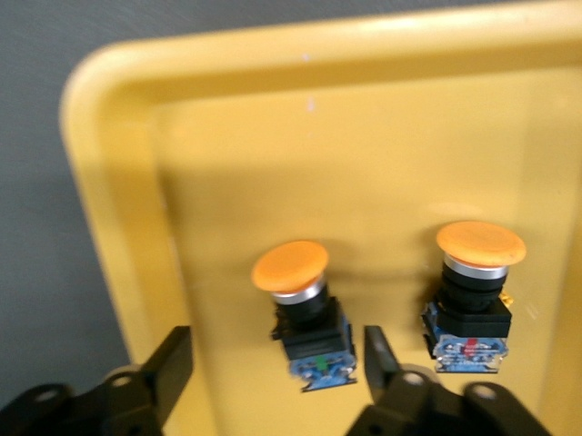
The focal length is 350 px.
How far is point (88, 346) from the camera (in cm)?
23.7
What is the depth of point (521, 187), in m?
0.179
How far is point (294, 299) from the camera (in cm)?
17.3
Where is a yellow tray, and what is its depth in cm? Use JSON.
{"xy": [356, 135], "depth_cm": 17.6}
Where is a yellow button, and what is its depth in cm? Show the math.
Pixel: (296, 263)
Opposite edges: (253, 280), (327, 255)
Size in pixels = √((327 - 253)² + (280 - 255)²) = 78 px
Real size ≈ 3.9 cm
Depth = focal length · real size / size in pixels = 350 · 3.9 / 78 = 17.5 cm
